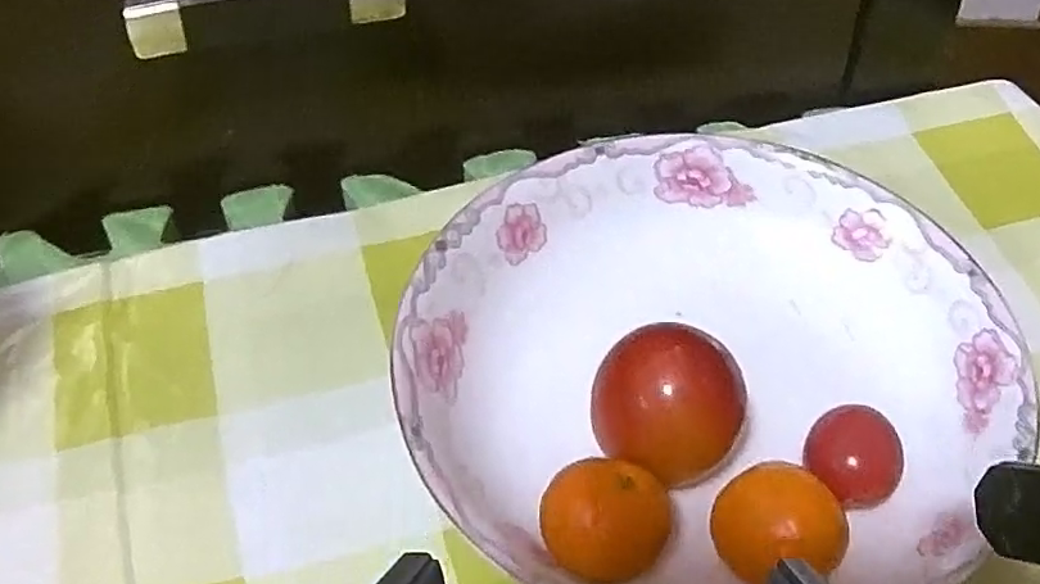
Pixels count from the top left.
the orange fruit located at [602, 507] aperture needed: 3.2 centimeters
